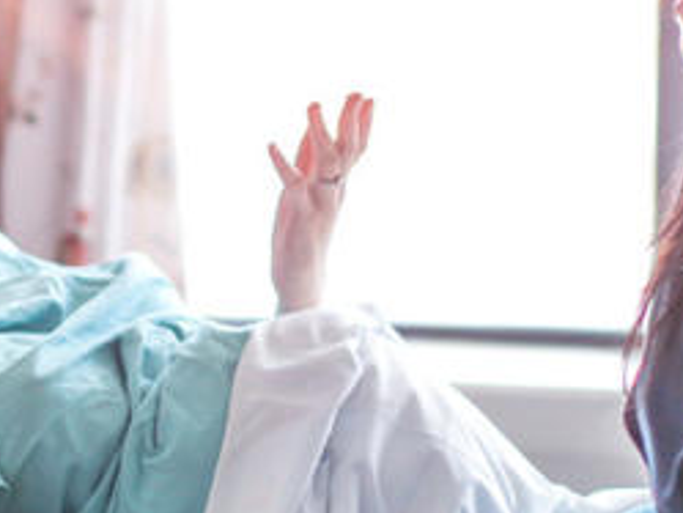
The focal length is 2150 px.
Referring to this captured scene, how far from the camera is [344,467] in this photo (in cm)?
178

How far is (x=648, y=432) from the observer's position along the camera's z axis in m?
1.43

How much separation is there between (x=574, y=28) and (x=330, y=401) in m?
4.45

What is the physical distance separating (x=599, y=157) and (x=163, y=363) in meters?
3.73

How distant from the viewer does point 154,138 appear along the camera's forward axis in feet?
10.0

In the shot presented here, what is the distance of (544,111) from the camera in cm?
576

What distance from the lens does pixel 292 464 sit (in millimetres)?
1731

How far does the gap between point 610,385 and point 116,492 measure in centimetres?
133

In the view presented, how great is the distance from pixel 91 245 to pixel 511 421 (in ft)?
2.09

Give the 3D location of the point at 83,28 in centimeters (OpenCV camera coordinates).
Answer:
(-36, -32, 302)

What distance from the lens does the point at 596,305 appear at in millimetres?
4585

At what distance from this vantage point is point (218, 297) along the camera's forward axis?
3.76m

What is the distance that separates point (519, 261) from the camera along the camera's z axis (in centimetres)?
489

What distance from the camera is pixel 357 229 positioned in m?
4.99

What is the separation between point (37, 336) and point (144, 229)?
3.94 feet

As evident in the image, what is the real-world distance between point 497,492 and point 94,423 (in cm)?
35

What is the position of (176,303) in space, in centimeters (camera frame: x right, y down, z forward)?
(-16, 4, 206)

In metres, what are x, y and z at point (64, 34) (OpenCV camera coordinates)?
(-0.39, -0.31, 3.03)
